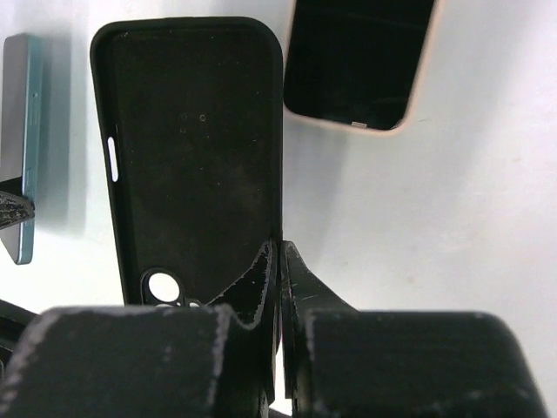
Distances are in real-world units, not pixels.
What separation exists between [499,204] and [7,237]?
30.6 cm

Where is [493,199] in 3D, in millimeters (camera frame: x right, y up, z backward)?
(115, 6, -185)

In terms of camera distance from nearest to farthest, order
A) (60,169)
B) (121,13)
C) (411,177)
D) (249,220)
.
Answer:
1. (249,220)
2. (411,177)
3. (121,13)
4. (60,169)

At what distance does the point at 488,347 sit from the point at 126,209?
0.170 metres

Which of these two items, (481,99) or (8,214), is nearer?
(481,99)

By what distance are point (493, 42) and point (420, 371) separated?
0.193m

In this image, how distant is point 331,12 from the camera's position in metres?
0.175

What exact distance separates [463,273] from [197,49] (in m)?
0.185

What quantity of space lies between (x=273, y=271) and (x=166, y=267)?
86 mm

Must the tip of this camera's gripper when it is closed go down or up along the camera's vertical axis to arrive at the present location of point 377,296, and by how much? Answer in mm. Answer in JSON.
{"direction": "down", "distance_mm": 37}

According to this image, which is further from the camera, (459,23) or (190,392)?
(459,23)

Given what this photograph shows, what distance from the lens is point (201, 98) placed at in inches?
5.89

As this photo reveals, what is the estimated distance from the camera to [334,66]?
18.1 cm

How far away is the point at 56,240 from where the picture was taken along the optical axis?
0.275 meters

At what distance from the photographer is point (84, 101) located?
237 mm

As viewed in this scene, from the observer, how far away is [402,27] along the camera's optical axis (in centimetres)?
16.9

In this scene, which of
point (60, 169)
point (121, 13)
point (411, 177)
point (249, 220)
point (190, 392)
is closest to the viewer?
point (190, 392)

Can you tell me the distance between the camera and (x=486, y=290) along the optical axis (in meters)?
0.197

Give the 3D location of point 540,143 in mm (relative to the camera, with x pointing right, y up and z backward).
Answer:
(133, 35, -173)

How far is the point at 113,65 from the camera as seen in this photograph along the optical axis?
0.152 meters

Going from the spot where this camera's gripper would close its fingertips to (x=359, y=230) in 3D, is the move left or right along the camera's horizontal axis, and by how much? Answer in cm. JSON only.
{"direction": "right", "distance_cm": 4.9}

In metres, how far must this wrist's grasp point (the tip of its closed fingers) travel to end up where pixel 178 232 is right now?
0.054

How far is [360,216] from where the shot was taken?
0.206 meters

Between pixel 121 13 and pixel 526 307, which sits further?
pixel 121 13

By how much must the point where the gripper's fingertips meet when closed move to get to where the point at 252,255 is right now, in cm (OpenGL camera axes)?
(-1.3, -0.4, -1.3)

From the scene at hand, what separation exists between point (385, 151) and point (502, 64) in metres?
0.070

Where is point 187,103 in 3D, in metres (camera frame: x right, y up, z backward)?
(-0.042, 0.048, -0.151)
